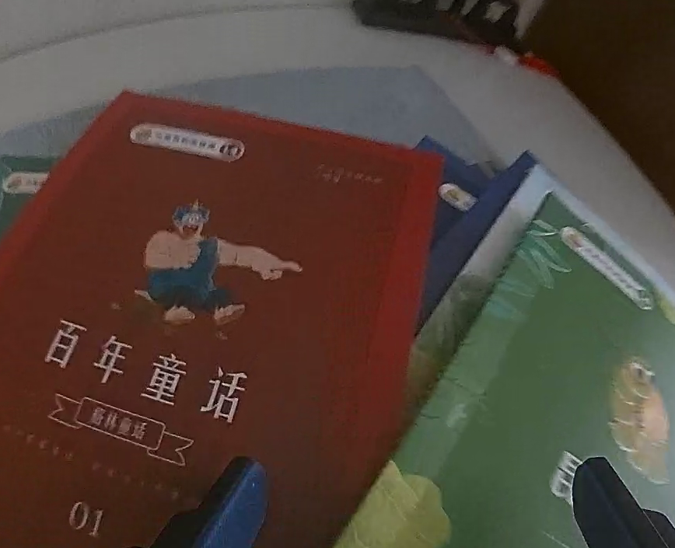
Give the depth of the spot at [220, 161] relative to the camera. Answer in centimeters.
~19.2 centimeters
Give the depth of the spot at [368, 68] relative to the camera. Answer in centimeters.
~29.9 centimeters
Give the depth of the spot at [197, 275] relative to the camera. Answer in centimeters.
~15.9 centimeters
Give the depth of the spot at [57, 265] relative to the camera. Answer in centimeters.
~15.5 centimeters
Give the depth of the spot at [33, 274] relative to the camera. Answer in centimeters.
~15.2 centimeters
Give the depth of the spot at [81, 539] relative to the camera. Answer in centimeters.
~10.6 centimeters
